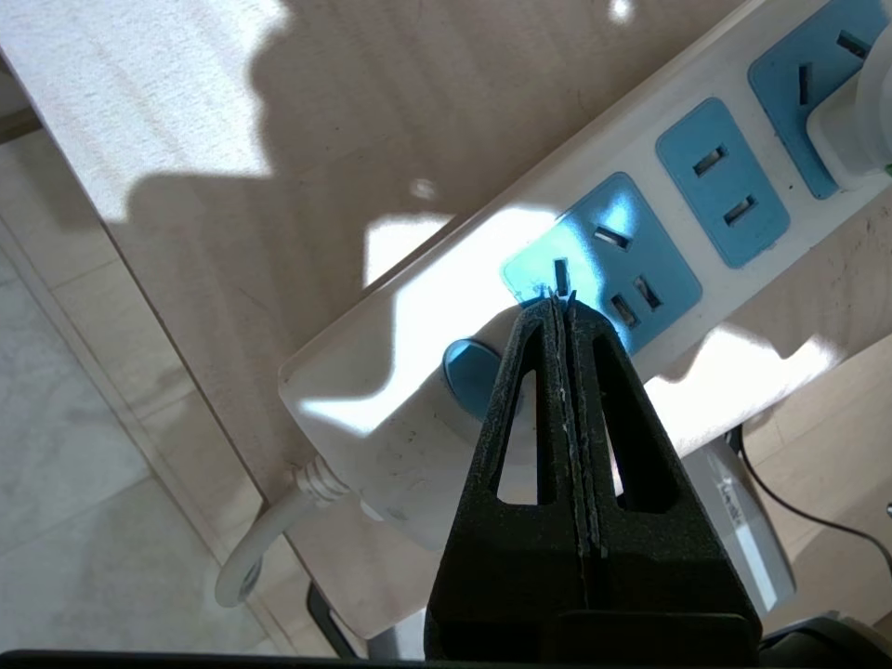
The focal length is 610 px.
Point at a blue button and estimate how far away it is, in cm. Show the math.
Location: (466, 372)
Edges: (459, 405), (476, 339)
Size in the image = √((476 − 459)² + (405 − 339)²) = 68 px
Actual size ≈ 1.5 cm
Distance = focal length × actual size / size in the image = 610 × 1.5 / 68 = 13.5 cm
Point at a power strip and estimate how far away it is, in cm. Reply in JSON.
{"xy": [432, 307], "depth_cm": 13.5}
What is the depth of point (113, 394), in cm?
80.4
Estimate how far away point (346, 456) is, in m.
0.139
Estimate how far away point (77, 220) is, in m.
0.761
